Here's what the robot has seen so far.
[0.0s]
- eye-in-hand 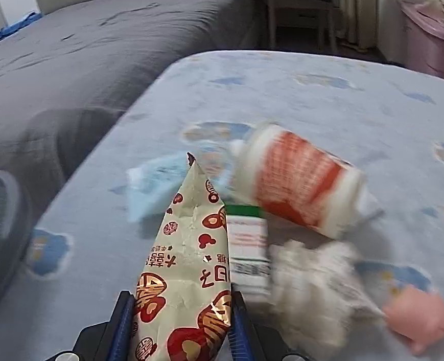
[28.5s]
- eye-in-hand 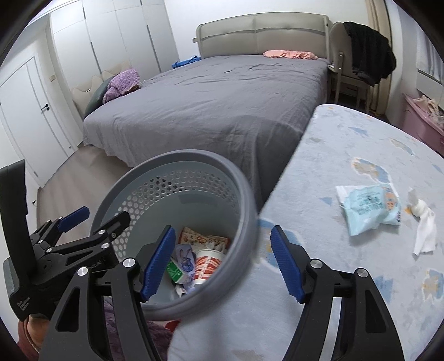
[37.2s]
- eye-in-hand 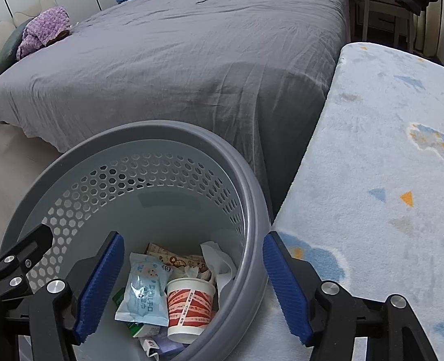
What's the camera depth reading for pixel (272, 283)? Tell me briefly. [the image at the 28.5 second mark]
The camera is separated from pixel (272, 283) by 15cm.
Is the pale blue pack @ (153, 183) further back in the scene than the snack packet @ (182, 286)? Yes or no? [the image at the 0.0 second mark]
Yes.
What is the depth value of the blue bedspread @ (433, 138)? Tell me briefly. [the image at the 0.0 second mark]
The depth at the blue bedspread @ (433, 138) is 33cm.
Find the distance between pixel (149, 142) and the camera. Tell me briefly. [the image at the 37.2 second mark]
In camera coordinates, pixel (149, 142) has a depth of 26cm.
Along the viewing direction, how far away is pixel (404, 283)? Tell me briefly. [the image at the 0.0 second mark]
Looking through the camera, pixel (404, 283) is about 20cm away.
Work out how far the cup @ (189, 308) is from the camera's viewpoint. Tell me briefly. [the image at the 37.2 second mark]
Looking through the camera, the cup @ (189, 308) is about 29cm away.
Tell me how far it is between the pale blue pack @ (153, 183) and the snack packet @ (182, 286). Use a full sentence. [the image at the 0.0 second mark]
The snack packet @ (182, 286) lies at a distance from the pale blue pack @ (153, 183) of about 16cm.
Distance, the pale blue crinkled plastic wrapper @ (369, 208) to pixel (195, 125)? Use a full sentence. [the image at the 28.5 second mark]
As the crow flies, the pale blue crinkled plastic wrapper @ (369, 208) to pixel (195, 125) is 37cm.
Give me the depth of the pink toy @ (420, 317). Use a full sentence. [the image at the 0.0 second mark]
Seen from the camera, the pink toy @ (420, 317) lies at a depth of 15cm.
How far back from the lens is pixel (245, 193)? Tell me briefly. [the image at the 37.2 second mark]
The distance between the lens and pixel (245, 193) is 17cm.
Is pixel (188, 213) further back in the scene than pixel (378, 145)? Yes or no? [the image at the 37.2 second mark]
Yes.
